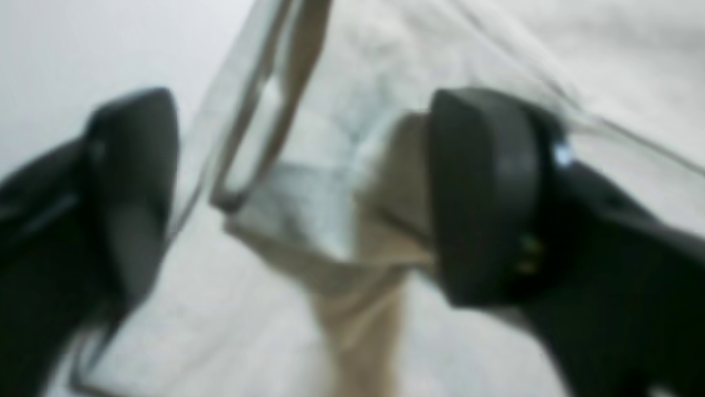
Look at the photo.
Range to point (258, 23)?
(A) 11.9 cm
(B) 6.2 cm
A
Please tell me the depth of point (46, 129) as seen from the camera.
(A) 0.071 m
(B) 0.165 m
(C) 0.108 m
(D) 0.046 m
C
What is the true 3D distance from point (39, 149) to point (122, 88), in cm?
2.2 cm
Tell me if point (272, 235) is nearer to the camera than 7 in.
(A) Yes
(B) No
A
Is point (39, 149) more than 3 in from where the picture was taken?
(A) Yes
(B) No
A
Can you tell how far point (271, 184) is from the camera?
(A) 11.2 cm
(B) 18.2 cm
A
